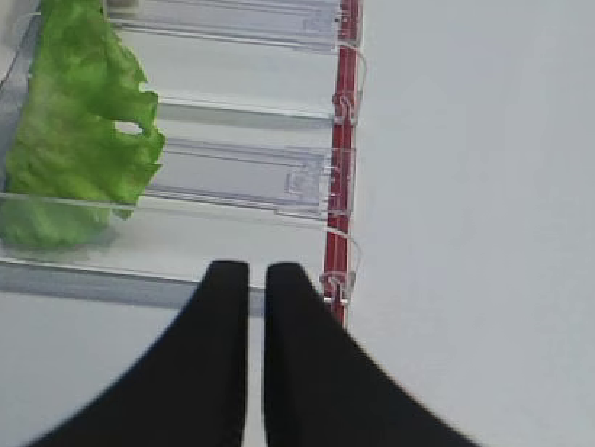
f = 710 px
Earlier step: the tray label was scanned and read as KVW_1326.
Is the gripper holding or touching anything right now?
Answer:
The gripper doesn't appear to be holding anything.
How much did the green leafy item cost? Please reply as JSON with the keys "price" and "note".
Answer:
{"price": null, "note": "The price can't be told from the photo."}
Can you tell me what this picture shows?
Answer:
A frilly green leaf that looks like lettuce lies across a rack of clear strips with a dark red bar along one side, on a pale surface, with two dark gripper fingers at the bottom.
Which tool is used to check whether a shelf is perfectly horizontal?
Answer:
A spirit level
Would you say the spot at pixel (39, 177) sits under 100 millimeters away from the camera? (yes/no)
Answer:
no
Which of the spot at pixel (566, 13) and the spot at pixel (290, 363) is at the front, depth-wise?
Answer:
The spot at pixel (290, 363) is nearer the lens.
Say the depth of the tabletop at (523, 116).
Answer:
391 millimeters.
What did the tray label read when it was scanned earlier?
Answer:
The tray label read KVW_1326.
